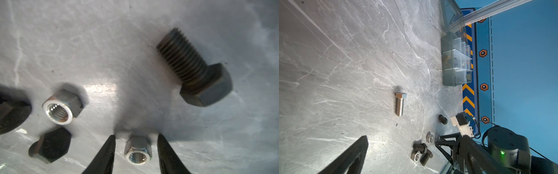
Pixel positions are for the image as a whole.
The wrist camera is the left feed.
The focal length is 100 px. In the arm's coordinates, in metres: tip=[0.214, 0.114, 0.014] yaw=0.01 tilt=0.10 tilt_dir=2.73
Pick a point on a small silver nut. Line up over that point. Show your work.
Small silver nut: pixel (138, 150)
Spot straight below the gripper: (135, 140)
Offset right in the picture ≈ 0.004 m
Offset up in the picture ≈ 0.000 m
Picture right, in the arm's axes = (cos(yaw), sin(yaw)) = (cos(0.01), sin(0.01)) = (1.000, 0.010)
Picture up, in the arm's axes = (-sin(yaw), cos(yaw)) = (-0.010, 1.000)
Move = offset right × picture right + offset up × picture up = 0.004 × (1.000, 0.010) + 0.000 × (-0.010, 1.000) = (0.004, 0.000) m
Target = tip + move = (0.214, 0.114) + (0.004, 0.000) = (0.218, 0.114) m
Length of the move = √(0.004² + 0.000²) = 0.004 m
Lined up already (within 0.02 m)? 0.004 < 0.02, so yes
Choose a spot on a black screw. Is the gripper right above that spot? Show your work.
Black screw: pixel (195, 67)
Spot straight below the gripper: (135, 140)
Offset right in the picture ≈ 0.033 m
Offset up in the picture ≈ 0.072 m
Picture right, in the arm's axes = (cos(yaw), sin(yaw)) = (cos(0.01), sin(0.01)) = (1.000, 0.010)
Picture up, in the arm's axes = (-sin(yaw), cos(yaw)) = (-0.010, 1.000)
Move = offset right × picture right + offset up × picture up = 0.033 × (1.000, 0.010) + 0.072 × (-0.010, 1.000) = (0.032, 0.072) m
Target = tip + move = (0.214, 0.114) + (0.032, 0.072) = (0.246, 0.186) m
Length of the move = √(0.032² + 0.072²) = 0.079 m
Lined up (within 0.02 m)? 0.079 ≥ 0.02, so no
